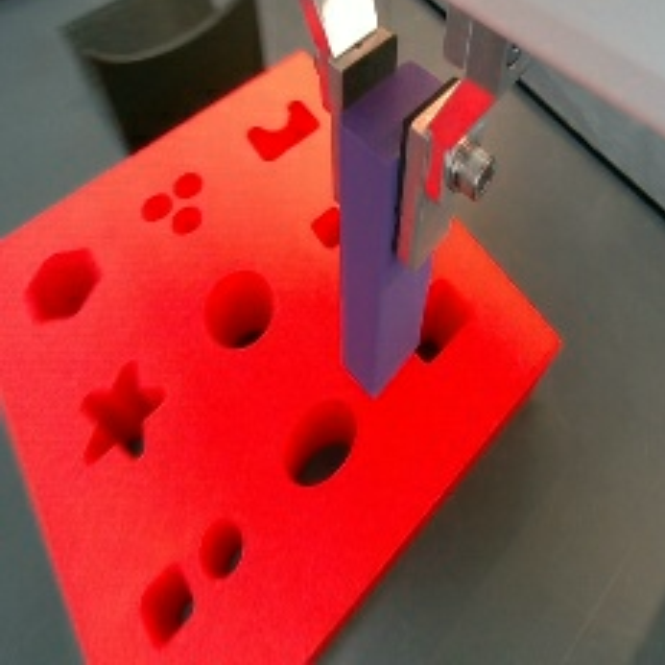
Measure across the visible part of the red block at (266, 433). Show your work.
Physical size ≈ 23.1 cm
Edge pixels: (60, 205), (386, 566)
Size in pixels = √((386 - 60)² + (566 - 205)²) = 486 px
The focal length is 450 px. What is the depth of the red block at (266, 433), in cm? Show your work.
Distance from the camera = focal length × physical size / size in pixels = 450 × 23.1 / 486 = 21.4 cm
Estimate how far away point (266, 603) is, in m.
0.179
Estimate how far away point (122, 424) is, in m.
0.227
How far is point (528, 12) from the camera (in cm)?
6.7
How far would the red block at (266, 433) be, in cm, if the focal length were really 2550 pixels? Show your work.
Distance from the camera = focal length × physical size / size in pixels = 2550 × 23.1 / 486 = 121.2 cm
